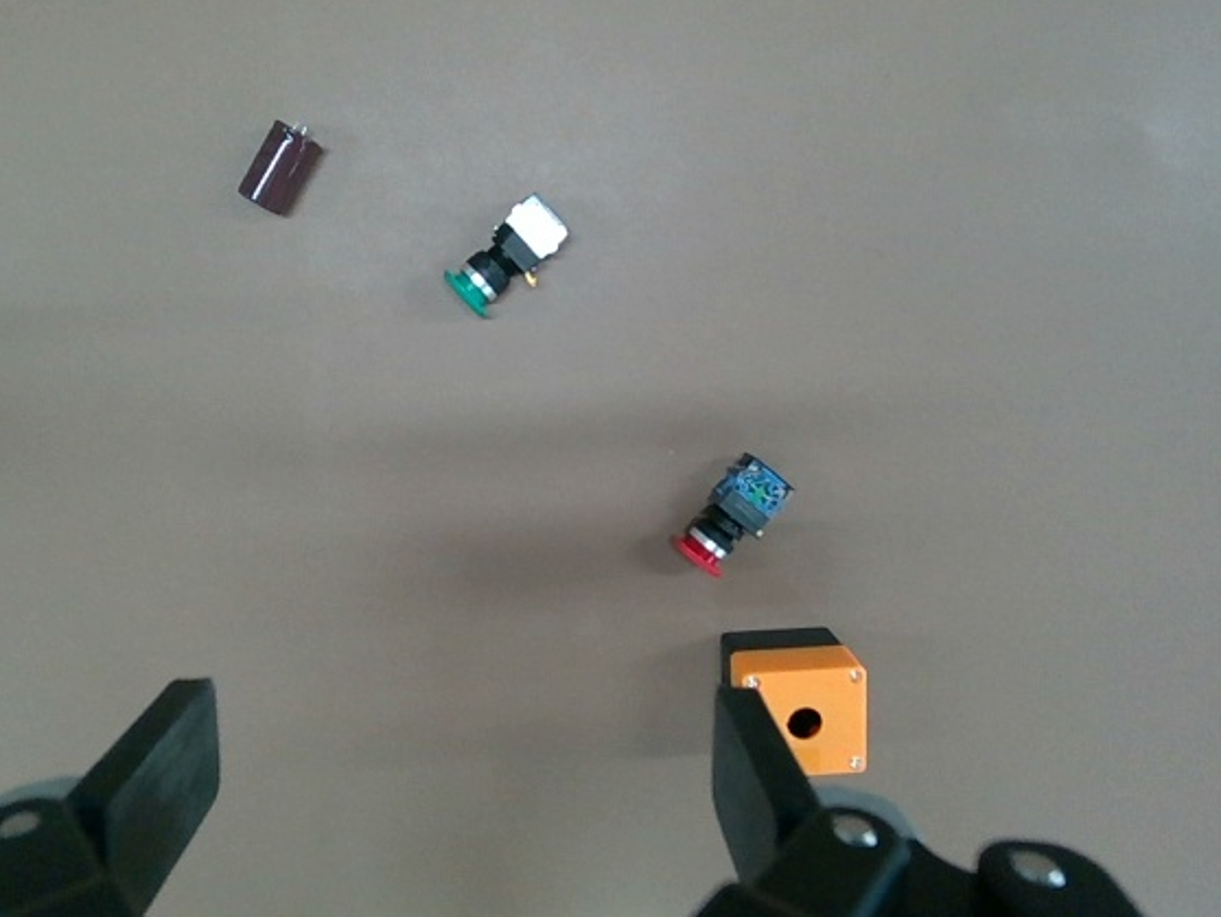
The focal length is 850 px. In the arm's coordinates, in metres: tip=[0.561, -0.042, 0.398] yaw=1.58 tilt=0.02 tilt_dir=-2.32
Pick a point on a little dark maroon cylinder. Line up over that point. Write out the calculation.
Little dark maroon cylinder: at (283, 167)
Where the gripper would land: (513, 421)
Offset right in the image ≈ -0.139 m
Offset up in the image ≈ 0.163 m
Image right, in the arm's axes = (cos(yaw), sin(yaw)) = (cos(1.58), sin(1.58)) = (-0.009, 1.000)
Image up, in the arm's axes = (-sin(yaw), cos(yaw)) = (-1.000, -0.009)
Move = offset right × image right + offset up × image up = -0.139 × (-0.009, 1.000) + 0.163 × (-1.000, -0.009) = (-0.162, -0.140) m
Goal = tip + move = (0.561, -0.042) + (-0.162, -0.140) = (0.399, -0.182) m
Distance to move = √((-0.162)² + (-0.140)²) = 0.214 m
Lined up before the move (within 0.02 m)? 0.214 ≥ 0.02, so no
